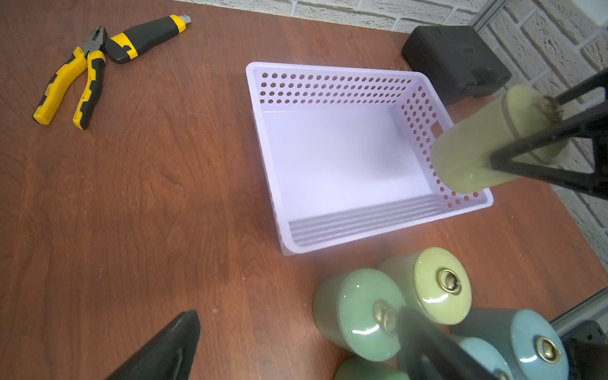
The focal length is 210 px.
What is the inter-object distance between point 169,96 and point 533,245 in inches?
28.62

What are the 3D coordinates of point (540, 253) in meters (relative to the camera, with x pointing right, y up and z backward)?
(0.473, -0.118, -0.436)

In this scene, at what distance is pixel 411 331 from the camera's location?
84 millimetres

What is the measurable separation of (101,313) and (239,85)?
1.164 feet

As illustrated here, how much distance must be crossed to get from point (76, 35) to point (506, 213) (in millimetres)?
833

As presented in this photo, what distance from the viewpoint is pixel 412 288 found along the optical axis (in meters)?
0.237

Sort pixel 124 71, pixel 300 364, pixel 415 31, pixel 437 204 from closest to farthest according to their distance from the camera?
pixel 300 364, pixel 124 71, pixel 437 204, pixel 415 31

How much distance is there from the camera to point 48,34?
1.064 feet

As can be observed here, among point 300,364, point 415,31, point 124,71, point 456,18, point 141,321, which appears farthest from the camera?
point 456,18

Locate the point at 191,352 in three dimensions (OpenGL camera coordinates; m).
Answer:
(-0.045, -0.061, -0.085)

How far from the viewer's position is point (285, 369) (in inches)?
9.77

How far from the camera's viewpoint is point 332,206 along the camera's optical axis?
344 mm

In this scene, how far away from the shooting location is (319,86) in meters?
0.374

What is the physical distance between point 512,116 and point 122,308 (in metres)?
0.423

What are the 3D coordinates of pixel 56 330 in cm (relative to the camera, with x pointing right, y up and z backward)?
(-24.6, -13.1, -20.6)

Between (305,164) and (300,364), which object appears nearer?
(300,364)

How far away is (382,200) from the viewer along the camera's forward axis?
37.4cm

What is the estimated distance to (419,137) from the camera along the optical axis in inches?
17.39

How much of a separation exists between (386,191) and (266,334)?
0.280 m

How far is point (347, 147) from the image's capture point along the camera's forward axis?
1.304 ft

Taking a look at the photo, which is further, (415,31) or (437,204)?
(415,31)

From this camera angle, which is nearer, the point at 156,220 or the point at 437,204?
the point at 156,220

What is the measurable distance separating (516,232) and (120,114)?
72.9 cm
